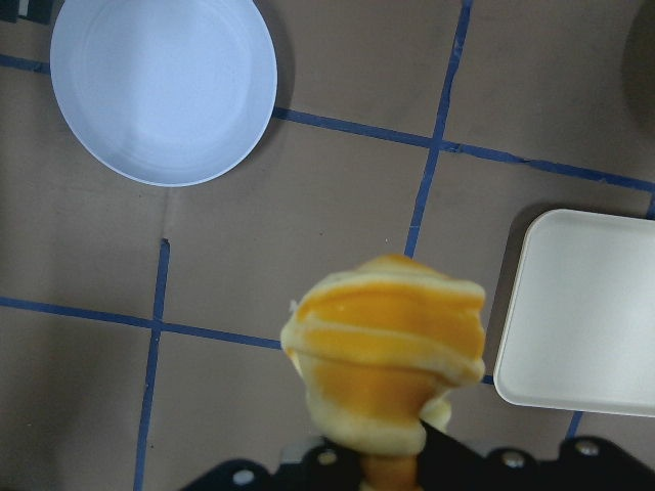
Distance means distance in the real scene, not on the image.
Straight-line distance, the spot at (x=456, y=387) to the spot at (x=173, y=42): 16.3 inches.
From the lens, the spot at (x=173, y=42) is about 17.1 inches away.
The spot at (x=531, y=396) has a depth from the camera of 20.8 inches.
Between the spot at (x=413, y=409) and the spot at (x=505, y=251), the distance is 15.8 inches.
